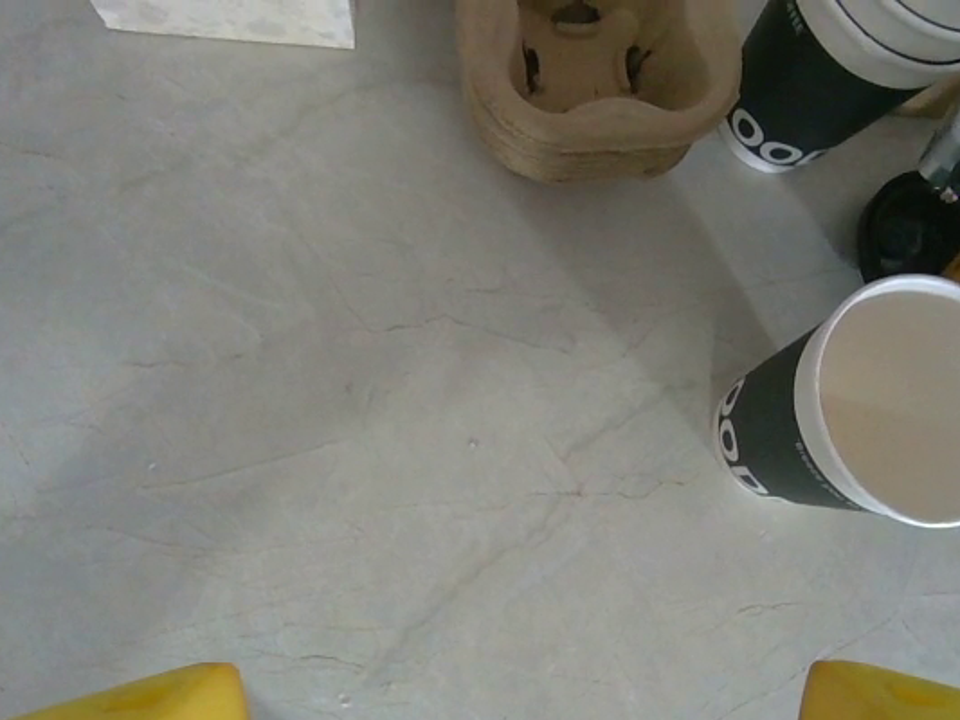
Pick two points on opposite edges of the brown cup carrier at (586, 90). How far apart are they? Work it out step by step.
Real span ~ 10.6 cm
Edge pixels: (465, 90), (735, 90)
Span in pixels = 735 - 465 = 270 px
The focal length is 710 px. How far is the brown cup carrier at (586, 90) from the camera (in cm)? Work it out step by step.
Depth = focal length * real span / span in pixels = 710 * 10.6 / 270 = 27.9 cm
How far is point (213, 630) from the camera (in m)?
0.296
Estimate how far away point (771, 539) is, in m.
0.343
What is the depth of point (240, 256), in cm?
31.7
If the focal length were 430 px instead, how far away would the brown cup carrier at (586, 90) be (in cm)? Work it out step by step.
Depth = focal length * real span / span in pixels = 430 * 10.6 / 270 = 16.9 cm
